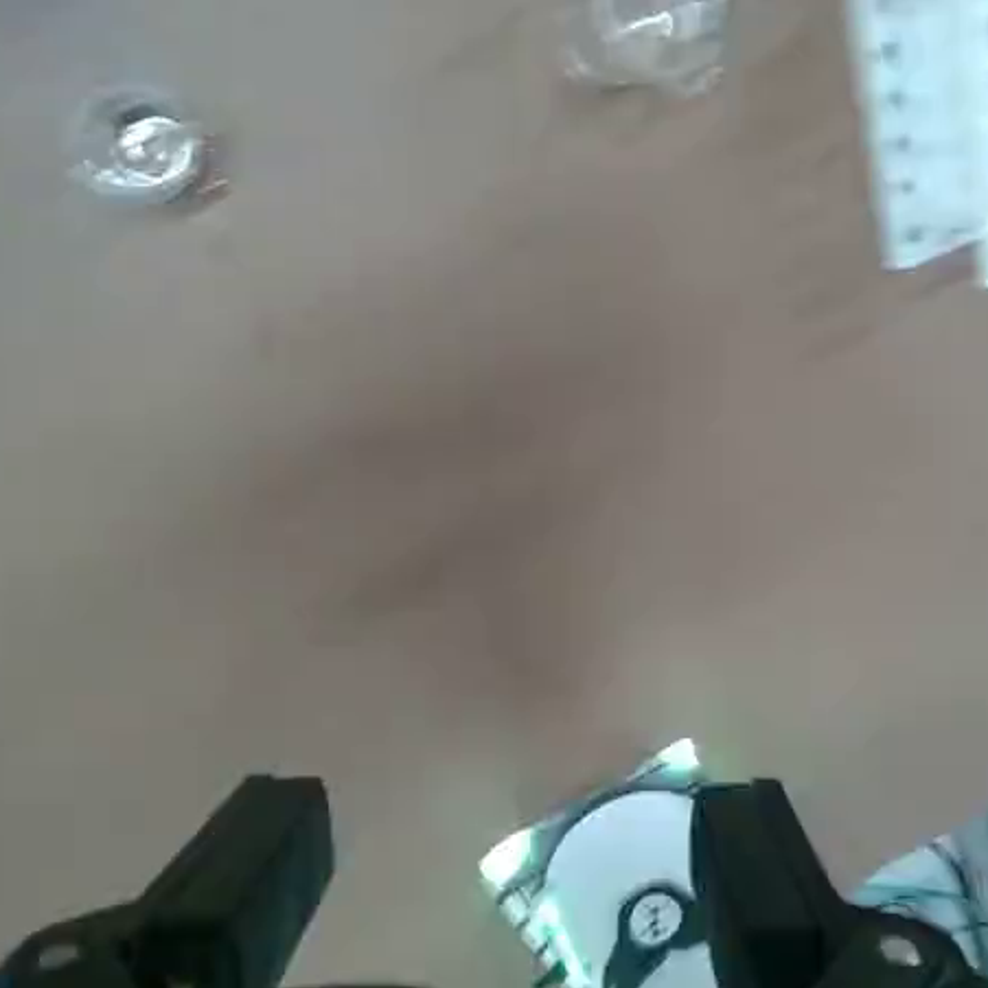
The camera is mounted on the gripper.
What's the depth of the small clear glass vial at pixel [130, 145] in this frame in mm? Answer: Around 428 mm.
